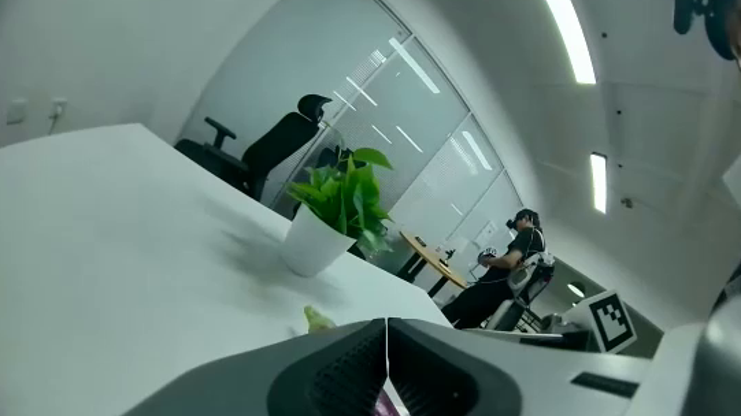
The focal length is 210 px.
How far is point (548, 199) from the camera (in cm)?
340.5
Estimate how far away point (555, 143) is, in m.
2.47
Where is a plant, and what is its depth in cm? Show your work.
Position in the image: (344, 197)
Edge pixels: (292, 196), (378, 199)
Size in the image = sqrt((378 - 292)^2 + (199 - 196)^2) = 86 px
Physical size ≈ 12.2 cm
Depth = focal length * physical size / size in the image = 210 * 12.2 / 86 = 29.8 cm
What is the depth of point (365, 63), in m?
1.66
